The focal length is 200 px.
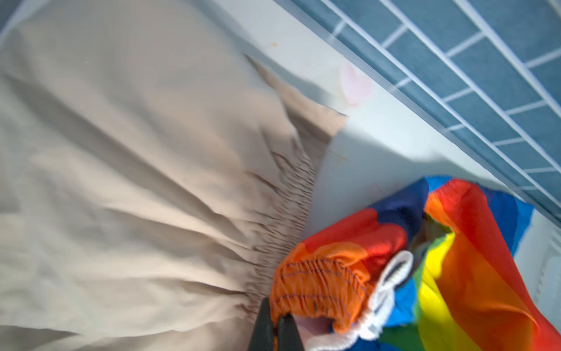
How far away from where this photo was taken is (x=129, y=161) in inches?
5.68

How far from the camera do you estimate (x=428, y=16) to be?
0.670 feet

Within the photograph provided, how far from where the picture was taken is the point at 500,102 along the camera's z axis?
0.822ft

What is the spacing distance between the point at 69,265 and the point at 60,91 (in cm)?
10.9

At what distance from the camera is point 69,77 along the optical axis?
0.135 metres

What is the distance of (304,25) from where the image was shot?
24.7cm

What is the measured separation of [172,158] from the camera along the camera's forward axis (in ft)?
0.498

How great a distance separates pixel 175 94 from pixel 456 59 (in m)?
0.306

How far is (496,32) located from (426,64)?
59 mm

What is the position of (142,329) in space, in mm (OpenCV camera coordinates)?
(-99, 97, 147)

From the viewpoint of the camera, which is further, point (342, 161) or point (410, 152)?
point (410, 152)

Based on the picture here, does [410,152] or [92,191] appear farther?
[410,152]

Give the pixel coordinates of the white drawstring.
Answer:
(382, 292)

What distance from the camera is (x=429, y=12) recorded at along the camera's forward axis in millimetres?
201

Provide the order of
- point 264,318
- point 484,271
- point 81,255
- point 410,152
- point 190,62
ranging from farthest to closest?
point 410,152 > point 484,271 > point 190,62 > point 81,255 > point 264,318

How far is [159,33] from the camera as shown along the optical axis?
15.4 cm

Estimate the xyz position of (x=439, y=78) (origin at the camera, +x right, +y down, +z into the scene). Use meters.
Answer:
(0.213, -0.134, 0.252)

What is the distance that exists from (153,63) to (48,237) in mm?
133
